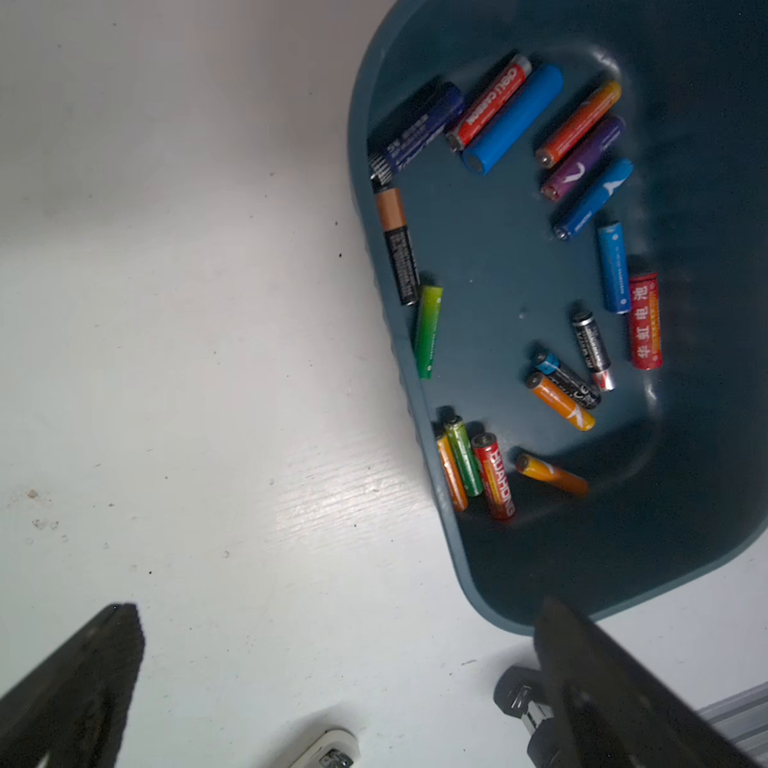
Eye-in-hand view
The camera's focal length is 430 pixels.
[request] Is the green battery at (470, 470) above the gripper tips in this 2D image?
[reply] Yes.
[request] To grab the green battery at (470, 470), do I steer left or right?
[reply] Right.
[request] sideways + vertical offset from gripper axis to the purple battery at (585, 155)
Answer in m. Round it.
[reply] Right: 0.11 m, up: 0.08 m.
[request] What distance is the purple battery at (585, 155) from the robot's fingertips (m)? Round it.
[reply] 0.21 m.
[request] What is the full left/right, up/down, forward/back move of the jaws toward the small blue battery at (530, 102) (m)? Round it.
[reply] Right: 0.08 m, up: 0.10 m, forward: 0.16 m.
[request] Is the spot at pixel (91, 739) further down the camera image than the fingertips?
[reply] Yes.
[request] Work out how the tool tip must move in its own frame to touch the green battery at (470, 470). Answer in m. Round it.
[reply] Right: 0.07 m, down: 0.06 m, forward: 0.12 m.
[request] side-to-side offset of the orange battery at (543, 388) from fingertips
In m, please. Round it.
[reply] Right: 0.10 m.
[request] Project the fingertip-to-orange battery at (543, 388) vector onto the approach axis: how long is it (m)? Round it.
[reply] 0.14 m.
